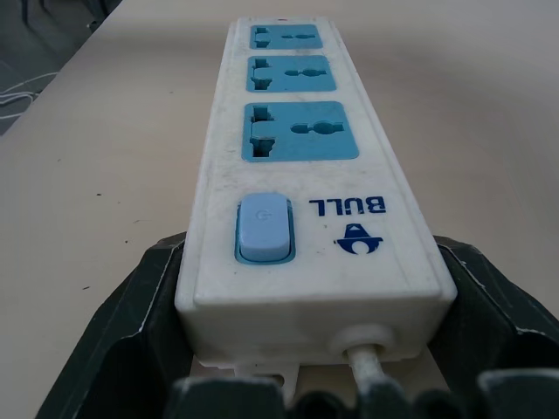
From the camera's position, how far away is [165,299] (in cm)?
6.3

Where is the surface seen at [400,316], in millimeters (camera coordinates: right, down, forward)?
(25, 21, 68)

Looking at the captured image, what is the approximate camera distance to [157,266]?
2.75 inches

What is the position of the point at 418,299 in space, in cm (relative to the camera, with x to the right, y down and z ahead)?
(2.7, 1.7, 6.5)

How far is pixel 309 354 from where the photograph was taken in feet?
0.254

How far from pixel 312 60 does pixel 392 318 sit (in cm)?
10.8

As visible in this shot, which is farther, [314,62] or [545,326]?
[314,62]

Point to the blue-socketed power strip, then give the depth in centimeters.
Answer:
(297, 174), 8.7 centimeters

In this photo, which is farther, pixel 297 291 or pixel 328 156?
pixel 328 156

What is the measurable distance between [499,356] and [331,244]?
1.40 inches

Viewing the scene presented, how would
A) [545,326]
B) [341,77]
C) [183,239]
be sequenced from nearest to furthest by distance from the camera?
[545,326]
[183,239]
[341,77]

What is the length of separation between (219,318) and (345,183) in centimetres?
4.3

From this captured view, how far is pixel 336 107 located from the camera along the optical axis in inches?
4.40

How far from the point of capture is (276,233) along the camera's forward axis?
7.0cm

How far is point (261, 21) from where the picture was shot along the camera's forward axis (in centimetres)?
17.3

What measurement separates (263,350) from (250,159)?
4.8 cm

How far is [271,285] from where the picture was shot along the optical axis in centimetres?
6.6

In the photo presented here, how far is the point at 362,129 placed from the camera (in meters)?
0.102
